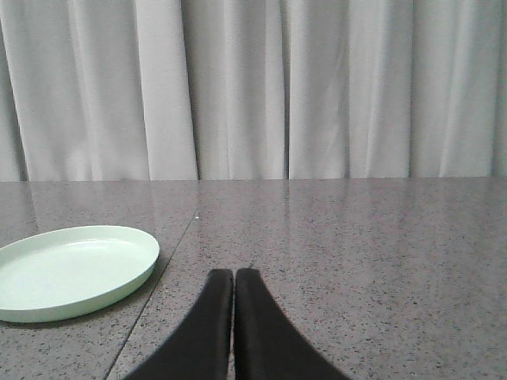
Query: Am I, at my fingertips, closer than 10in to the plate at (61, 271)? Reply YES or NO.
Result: NO
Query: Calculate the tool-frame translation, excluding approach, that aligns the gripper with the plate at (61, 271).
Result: left 7.0in and down 6.7in
